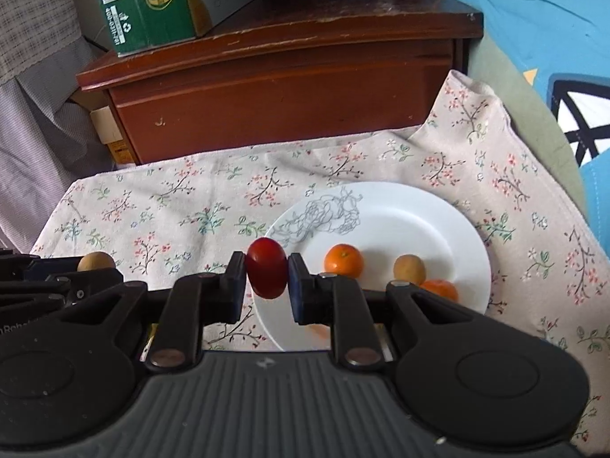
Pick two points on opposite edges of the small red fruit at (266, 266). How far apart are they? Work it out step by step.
Real size ≈ 2.8 cm
Edges: (261, 237), (273, 299)
Size in the image = sqrt((273 - 261)^2 + (299 - 237)^2) = 63 px
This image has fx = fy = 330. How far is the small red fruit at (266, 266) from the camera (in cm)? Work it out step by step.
Depth = focal length * real size / size in the image = 330 * 2.8 / 63 = 14.7 cm
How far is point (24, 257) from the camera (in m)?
0.177
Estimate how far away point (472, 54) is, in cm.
31.3
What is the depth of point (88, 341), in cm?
5.6
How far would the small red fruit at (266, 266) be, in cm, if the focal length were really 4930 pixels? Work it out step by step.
Depth = focal length * real size / size in the image = 4930 * 2.8 / 63 = 219.1 cm
